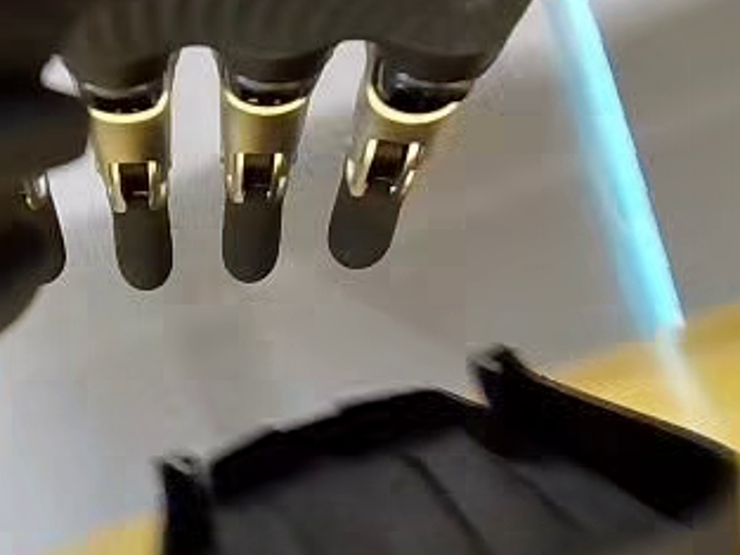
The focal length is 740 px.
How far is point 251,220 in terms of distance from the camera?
0.636 feet

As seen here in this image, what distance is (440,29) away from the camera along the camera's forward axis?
0.107 m

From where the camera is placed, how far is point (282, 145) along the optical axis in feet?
0.591

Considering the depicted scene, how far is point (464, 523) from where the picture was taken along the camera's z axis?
29.4cm

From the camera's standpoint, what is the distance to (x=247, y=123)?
6.77 inches

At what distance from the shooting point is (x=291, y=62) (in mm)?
141

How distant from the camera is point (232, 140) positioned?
7.13 inches

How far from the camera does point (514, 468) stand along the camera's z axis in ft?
1.059
